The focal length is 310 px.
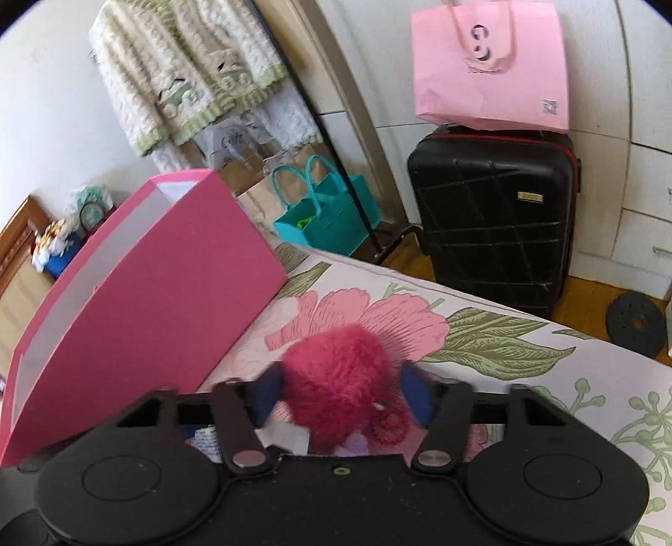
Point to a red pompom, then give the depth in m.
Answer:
(340, 386), 0.126 m

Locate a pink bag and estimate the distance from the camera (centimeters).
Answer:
[491, 63], 39.3 centimeters

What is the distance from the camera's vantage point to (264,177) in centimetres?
109.2

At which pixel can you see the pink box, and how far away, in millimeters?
(147, 311), 171 millimeters

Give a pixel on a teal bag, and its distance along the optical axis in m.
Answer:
[327,218], 0.900 m

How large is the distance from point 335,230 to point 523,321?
0.816 metres

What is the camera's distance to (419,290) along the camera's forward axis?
19.6 cm

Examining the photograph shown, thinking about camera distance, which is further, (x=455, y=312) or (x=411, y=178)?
(x=411, y=178)

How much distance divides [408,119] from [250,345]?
76.1cm

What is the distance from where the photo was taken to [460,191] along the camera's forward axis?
1.859 ft

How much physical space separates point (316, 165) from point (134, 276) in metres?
1.009

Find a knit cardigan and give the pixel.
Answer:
(189, 67)

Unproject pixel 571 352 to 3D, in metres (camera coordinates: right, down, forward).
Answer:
(0.121, 0.028, 0.130)

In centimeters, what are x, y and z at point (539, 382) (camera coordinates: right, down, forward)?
(9.9, 4.2, 12.9)

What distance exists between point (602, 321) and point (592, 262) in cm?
17.6

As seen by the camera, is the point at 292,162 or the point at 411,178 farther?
the point at 292,162

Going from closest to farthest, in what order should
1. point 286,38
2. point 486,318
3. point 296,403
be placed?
point 296,403, point 486,318, point 286,38

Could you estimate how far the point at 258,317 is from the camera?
23.9 centimetres

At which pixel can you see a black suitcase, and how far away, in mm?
(491, 222), 568 mm

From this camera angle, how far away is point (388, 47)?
22.53 inches

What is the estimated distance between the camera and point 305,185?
1.044 meters

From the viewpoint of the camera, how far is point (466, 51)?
41.2cm

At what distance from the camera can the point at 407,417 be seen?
0.486ft
